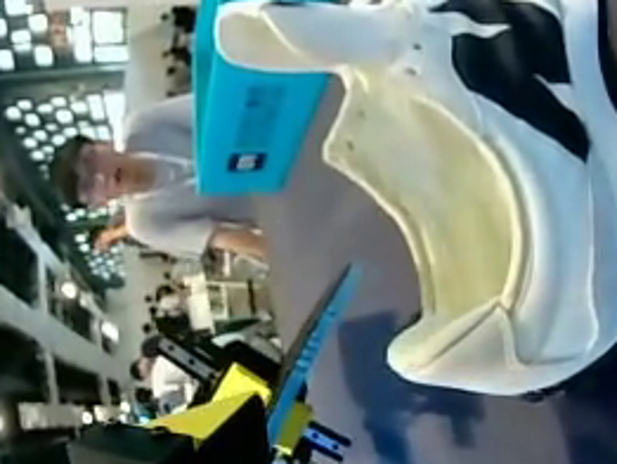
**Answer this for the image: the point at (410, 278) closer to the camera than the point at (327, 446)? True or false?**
False.

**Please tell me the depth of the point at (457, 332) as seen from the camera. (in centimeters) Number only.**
15.0

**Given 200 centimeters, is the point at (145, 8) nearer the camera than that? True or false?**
False.

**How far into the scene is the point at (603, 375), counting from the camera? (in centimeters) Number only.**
21.3

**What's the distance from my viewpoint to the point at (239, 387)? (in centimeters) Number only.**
23.6

